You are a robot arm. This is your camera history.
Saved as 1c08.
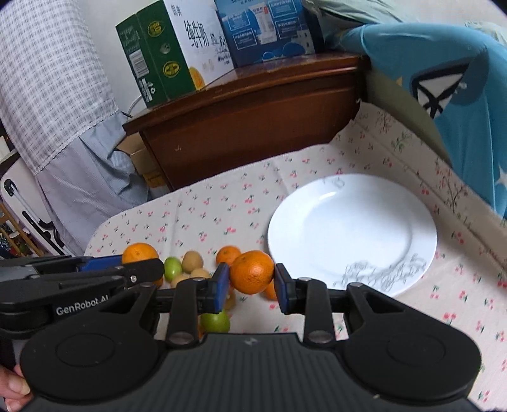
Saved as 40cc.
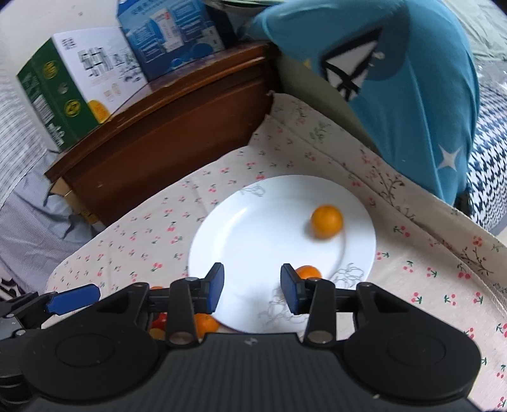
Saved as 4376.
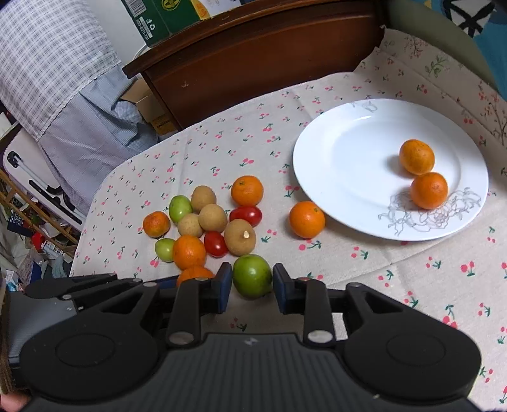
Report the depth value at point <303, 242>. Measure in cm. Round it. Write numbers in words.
Nineteen centimetres

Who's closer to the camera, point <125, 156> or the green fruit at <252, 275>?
The green fruit at <252, 275>

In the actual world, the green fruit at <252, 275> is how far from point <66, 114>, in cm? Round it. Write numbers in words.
Sixty-six centimetres

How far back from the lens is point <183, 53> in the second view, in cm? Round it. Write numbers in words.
Forty-six centimetres

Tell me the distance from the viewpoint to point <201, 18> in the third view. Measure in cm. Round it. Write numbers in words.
Twenty-eight centimetres

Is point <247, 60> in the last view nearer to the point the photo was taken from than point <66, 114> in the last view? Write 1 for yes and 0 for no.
1

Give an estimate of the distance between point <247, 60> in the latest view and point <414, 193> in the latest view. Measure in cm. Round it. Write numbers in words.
Thirty-four centimetres

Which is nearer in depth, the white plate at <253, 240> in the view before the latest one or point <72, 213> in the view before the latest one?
The white plate at <253, 240> in the view before the latest one

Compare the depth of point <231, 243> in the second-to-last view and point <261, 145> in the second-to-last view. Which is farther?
Point <261, 145> in the second-to-last view

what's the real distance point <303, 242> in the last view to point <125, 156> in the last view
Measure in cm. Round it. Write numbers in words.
Fifty-nine centimetres

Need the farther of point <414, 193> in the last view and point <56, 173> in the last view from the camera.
Point <56, 173> in the last view

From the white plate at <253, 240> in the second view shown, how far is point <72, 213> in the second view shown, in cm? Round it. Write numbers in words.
Sixty centimetres

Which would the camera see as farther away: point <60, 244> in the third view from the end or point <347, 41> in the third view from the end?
Point <60, 244> in the third view from the end

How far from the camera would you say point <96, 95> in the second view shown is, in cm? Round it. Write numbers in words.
Thirty-one centimetres

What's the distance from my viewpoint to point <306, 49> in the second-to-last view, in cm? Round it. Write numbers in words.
Twenty-two centimetres

